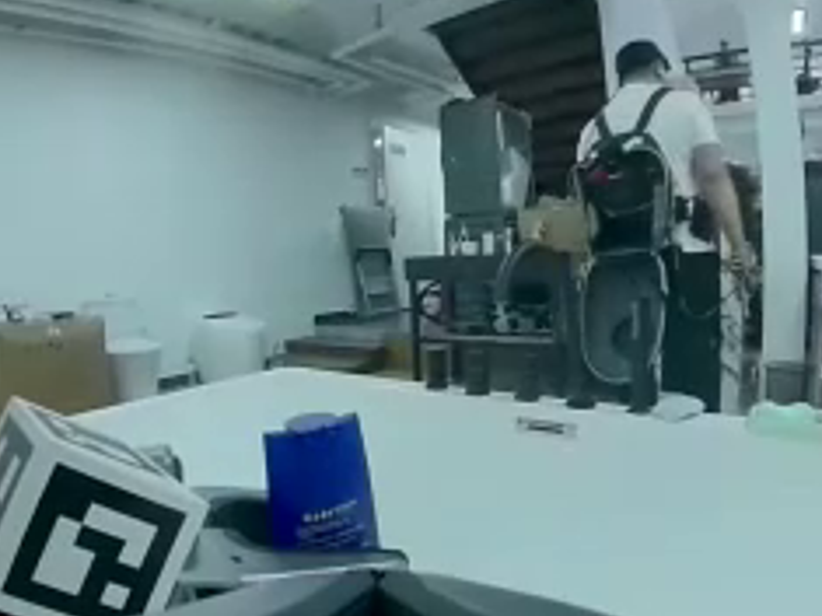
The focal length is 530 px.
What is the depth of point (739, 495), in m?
0.535
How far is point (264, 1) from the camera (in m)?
3.450
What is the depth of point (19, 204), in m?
2.868
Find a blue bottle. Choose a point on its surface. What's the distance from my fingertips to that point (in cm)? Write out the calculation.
Where the fingertips would meet: pixel (350, 571), depth ≈ 10.7 cm
Blue bottle: pixel (313, 481), depth ≈ 25.6 cm
Ahead = object depth - fingertip depth = 25.6 - 10.7 = 14.9 cm
Right of the fingertips ≈ -2.8 cm
Down from the fingertips ≈ 2.6 cm
Distance = √(ahead² + right² + down²) = √(14.9² + (-2.8)² + 2.6²) = 15.4 cm
